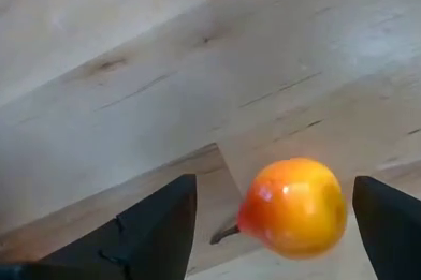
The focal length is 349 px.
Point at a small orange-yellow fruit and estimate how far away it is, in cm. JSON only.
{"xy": [292, 206], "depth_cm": 10.9}
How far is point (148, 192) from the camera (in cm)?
12.9
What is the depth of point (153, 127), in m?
0.124
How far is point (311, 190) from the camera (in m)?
0.110
